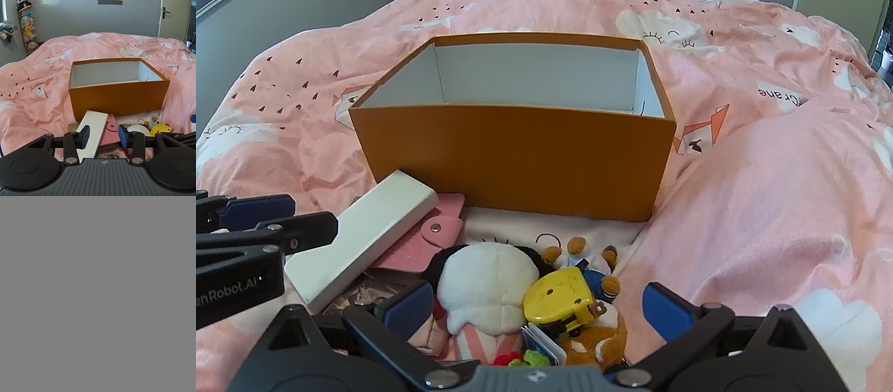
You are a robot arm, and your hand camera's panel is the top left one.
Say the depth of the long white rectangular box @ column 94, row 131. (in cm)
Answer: It's about 25.2 centimeters away.
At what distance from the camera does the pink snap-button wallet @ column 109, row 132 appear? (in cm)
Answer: Roughly 27.4 centimeters from the viewpoint.
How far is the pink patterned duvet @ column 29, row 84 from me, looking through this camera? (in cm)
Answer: Close to 44.6 centimeters.
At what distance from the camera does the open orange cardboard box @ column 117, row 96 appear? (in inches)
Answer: Approximately 12.1 inches.
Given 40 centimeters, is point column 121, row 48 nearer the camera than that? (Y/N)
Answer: N.
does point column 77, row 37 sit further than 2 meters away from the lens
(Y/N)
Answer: N.
